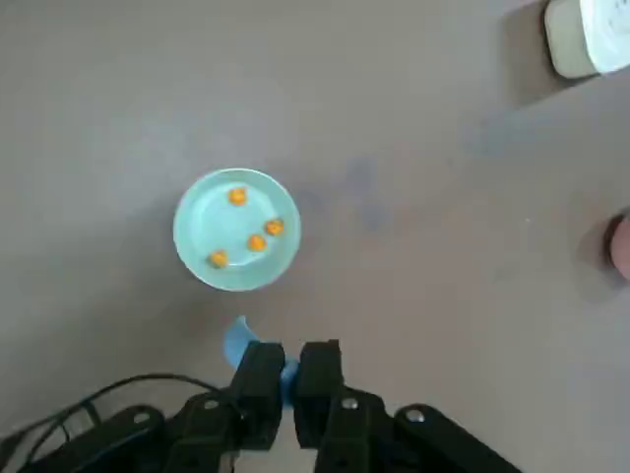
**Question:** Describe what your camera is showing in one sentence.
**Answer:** My black gripper, with something blue at its jaws, is above a plain greyish surface with a round mint-green dish holding small orange pieces, and a whitish container and a pink object are partly visible at the right.

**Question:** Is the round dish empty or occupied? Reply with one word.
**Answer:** Occupied

**Question:** Depth reading at the point at column 413, row 149? Use a full sentence.
**Answer:** The distance between the lens and the point at column 413, row 149 is 0.467 metres.

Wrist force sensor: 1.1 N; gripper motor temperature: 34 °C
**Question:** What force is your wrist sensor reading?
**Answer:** 1.1 N

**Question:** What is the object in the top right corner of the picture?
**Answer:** A whitish container, partly cut off

**Question:** I wonder if the surface at column 456, row 55 is further away from the camera than the surface at column 50, row 419.
**Answer:** Yes.

**Question:** Quick one: depth of the round mint-green bowl at column 236, row 229? Use a full sentence.
**Answer:** The z-distance from the camera to the round mint-green bowl at column 236, row 229 is 0.410 metres.

**Question:** Report the depth value at the surface at column 489, row 75. Use a full sentence.
**Answer:** From where the picture was taken, the surface at column 489, row 75 is about 0.487 metres away.

